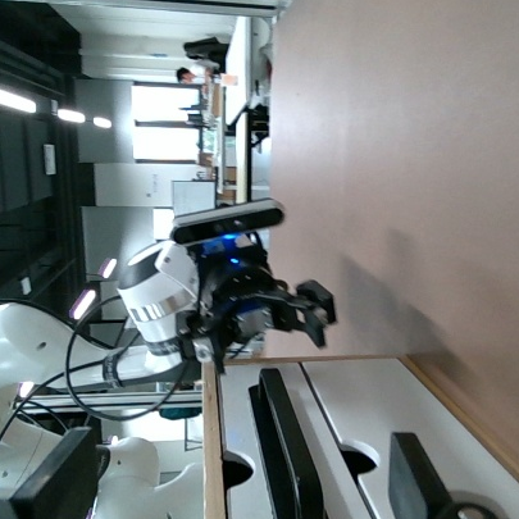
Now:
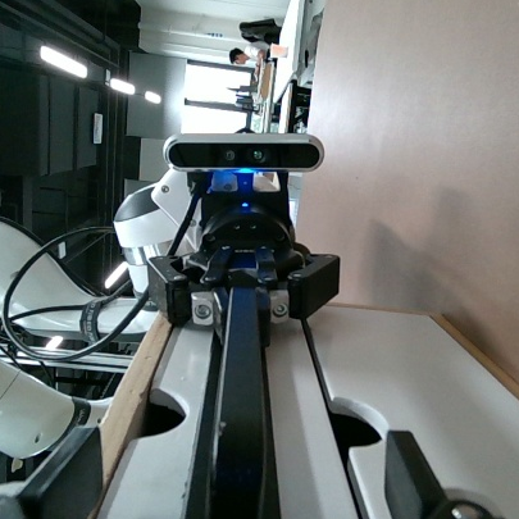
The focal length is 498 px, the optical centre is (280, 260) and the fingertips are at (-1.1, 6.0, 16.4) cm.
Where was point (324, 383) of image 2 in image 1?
[332, 427]
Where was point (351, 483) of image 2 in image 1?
[365, 502]
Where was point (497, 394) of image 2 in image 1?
[450, 422]
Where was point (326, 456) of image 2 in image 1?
[346, 483]
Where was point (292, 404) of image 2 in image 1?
[316, 447]
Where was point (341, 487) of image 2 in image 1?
[360, 502]
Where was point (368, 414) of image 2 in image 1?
[365, 448]
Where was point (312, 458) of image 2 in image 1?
[339, 485]
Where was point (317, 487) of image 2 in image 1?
[346, 504]
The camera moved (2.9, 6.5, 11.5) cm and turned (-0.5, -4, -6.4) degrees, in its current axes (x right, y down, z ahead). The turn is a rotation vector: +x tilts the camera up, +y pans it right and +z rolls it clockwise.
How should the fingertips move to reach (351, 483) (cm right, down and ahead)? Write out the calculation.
Same point in image 1: (365, 502)
Lens distortion: small, but there's too little parallax to triangulate reliably
Estimated depth ≈ 17.4 cm
Right of the camera = (x − centre x) × depth / focal length = (351 − 280) × 17.4 / 498 = 2.5 cm
Down from the camera = (y − centre y) × depth / focal length = (483 − 260) × 17.4 / 498 = 7.8 cm
From the fingertips = (right, down, depth) − fingertips = (2.5, 7.8, 17.4) − (-1.1, 6.0, 16.4) = (3.6, 1.8, 1.0) cm
Is that point where the fingertips would close? no
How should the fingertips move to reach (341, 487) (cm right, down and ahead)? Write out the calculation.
Same point in image 1: (360, 502)
Lens distortion: small
Corrected for the turn = (360, 502) rotated by (0.5, 4, 6.4) degrees = (368, 509)
Disparity in x = 368 − 341 = 27 px
Pixels from centre = 368 − 280 = 88 px
Depth = (focal length × move right − pixels from centre × move ahead) / disparity = (498 × 2.9 − 88 × 11.5) / 27 = (1444.2 − 1012) / 27 = 432.2 / 27 = 16.0 cm
Right of the camera = (x − centre x) × depth / focal length = (341 − 280) × 16.0 / 498 = 2.0 cm
Down from the camera = (y − centre y) × depth / focal length = (487 − 260) × 16.0 / 498 = 7.3 cm
From the fingertips = (right, down, depth) − fingertips = (2.0, 7.3, 16.0) − (-1.1, 6.0, 16.4) = (3.1, 1.3, -0.4) cm
Is that point where the fingertips would close? maybe
